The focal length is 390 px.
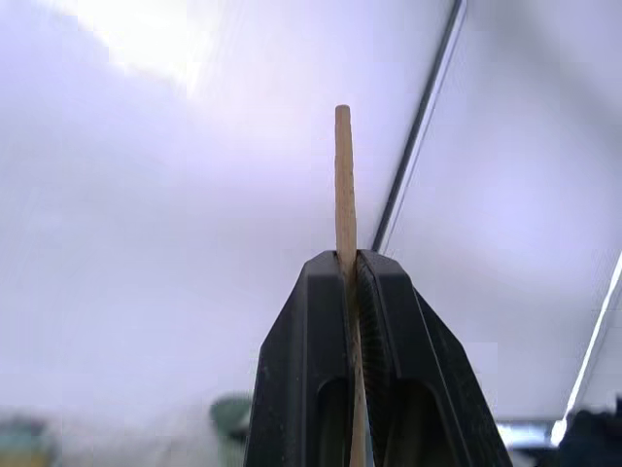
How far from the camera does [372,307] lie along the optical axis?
2.83 inches

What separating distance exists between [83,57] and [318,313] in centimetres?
49.9

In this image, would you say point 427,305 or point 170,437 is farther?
point 170,437

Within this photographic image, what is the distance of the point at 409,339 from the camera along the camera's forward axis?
66mm

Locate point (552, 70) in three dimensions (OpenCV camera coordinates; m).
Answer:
(0.519, -0.352, 0.815)

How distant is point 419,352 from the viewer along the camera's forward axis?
6.4 centimetres

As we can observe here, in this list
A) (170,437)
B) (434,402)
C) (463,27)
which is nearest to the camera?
(434,402)

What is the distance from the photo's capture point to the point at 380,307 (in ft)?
0.23

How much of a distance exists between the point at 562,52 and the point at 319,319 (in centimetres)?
100.8

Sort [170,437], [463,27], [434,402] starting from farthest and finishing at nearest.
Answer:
[463,27], [170,437], [434,402]

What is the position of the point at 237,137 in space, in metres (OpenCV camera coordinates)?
(-0.102, -0.136, 0.540)

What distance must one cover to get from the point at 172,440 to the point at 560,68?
997 millimetres

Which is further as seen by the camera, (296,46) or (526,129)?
(526,129)

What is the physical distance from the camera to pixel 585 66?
844 mm

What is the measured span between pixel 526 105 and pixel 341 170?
0.87 m

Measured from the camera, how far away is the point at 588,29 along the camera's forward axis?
830 mm

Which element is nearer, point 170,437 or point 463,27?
point 170,437

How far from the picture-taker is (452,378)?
6.2 centimetres

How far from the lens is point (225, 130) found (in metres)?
0.53

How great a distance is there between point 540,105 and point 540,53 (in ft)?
0.34

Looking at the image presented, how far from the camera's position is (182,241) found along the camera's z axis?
1.748 ft

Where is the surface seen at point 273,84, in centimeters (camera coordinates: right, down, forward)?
(-5.2, -21.4, 54.7)

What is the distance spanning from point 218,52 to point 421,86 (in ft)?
1.24
